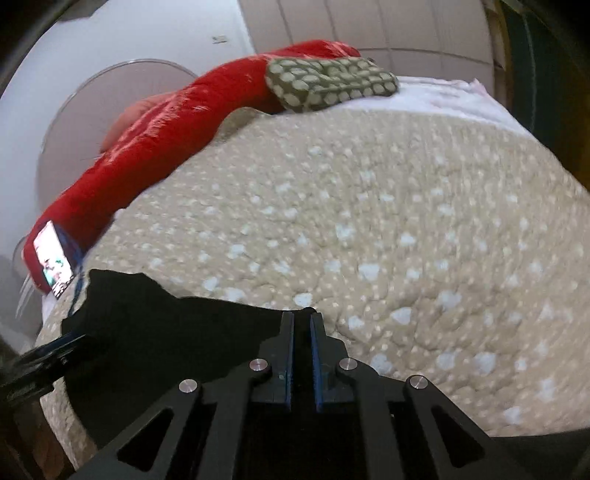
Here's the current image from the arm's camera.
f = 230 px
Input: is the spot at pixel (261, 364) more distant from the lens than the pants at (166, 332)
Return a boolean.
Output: False
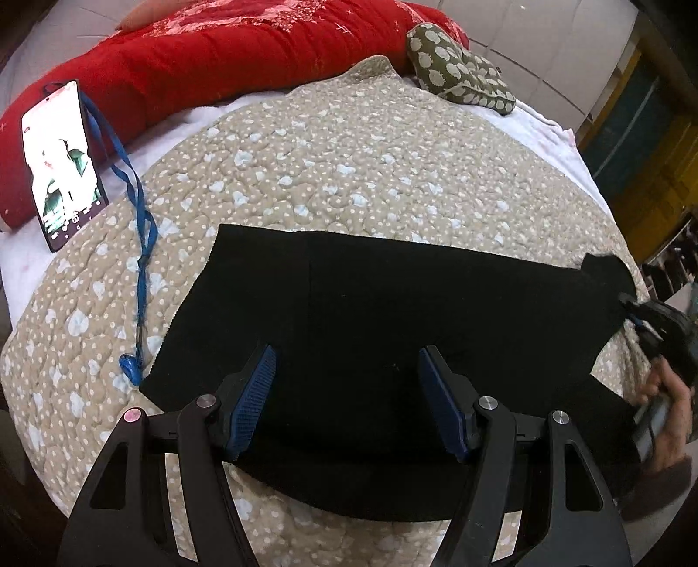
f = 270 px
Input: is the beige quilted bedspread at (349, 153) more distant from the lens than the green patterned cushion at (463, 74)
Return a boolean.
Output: False
